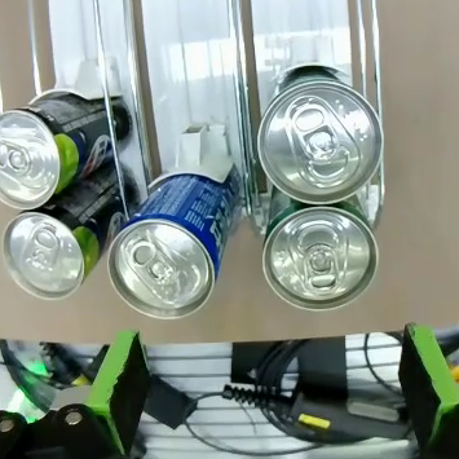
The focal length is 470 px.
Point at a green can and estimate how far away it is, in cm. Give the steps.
Location: (318, 247)
Opposite edges: (264, 247), (376, 258)
Apparent span = √((376 − 264)² + (258 − 247)²) = 113 px
Actual span ≈ 5.0 cm
Distance from the camera = focal length × actual span ÷ apparent span = 470 × 5.0 ÷ 113 = 20.8 cm
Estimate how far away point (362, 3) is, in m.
0.30
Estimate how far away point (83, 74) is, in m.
0.28
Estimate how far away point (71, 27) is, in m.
0.30
